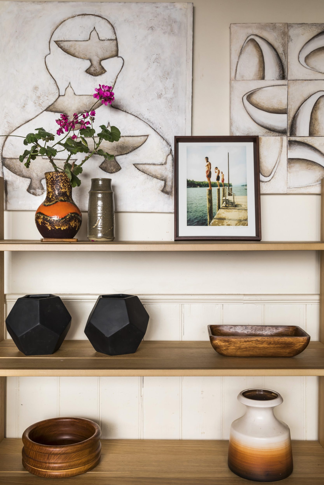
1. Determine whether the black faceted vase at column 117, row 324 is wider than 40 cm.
no
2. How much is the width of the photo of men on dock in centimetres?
19 cm
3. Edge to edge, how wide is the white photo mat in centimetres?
24 cm
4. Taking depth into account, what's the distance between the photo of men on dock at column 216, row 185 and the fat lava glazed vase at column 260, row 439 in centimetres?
77 cm
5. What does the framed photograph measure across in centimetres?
26 cm
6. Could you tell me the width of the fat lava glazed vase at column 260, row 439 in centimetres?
17 cm
